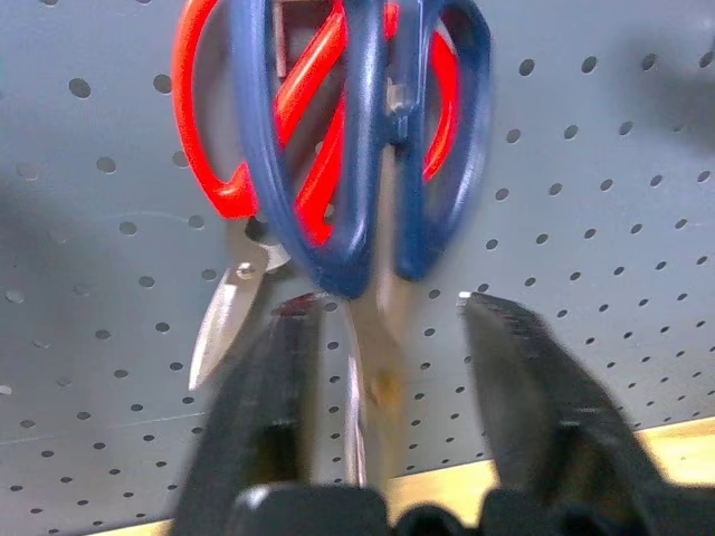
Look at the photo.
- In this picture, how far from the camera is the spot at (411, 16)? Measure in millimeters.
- 109 millimeters.
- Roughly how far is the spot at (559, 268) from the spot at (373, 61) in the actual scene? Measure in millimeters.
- 150 millimeters.
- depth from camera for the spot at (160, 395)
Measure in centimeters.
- 21.4 centimeters.
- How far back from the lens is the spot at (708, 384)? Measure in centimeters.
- 29.6 centimeters.
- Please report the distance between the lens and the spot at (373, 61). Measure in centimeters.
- 10.5 centimeters.
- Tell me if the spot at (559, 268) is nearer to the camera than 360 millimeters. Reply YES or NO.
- YES.
